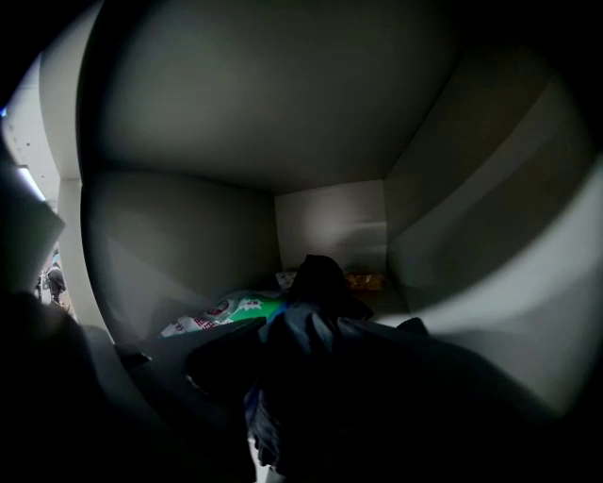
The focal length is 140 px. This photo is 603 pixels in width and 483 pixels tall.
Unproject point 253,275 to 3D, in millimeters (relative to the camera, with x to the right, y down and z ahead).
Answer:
(-100, 65, 287)

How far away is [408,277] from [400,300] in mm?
51

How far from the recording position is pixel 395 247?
0.248 m

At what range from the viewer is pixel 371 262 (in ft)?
1.062

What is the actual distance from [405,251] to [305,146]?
0.702 ft

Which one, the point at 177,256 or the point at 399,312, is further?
the point at 399,312

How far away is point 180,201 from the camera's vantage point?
15.1 cm

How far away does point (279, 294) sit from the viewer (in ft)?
0.613

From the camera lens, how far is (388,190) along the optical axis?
25.1 centimetres

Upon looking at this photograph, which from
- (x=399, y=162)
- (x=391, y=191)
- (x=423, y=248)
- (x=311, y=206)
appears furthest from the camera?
(x=311, y=206)

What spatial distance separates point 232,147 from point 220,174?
75mm

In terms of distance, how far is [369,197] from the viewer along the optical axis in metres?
0.295

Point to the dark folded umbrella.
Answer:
(315, 284)

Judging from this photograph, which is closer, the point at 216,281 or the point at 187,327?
the point at 187,327

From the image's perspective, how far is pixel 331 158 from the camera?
0.615 ft

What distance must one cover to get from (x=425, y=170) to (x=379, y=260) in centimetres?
23.7

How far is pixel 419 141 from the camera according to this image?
0.112m

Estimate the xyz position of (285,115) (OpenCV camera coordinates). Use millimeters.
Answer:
(-15, -114, 100)
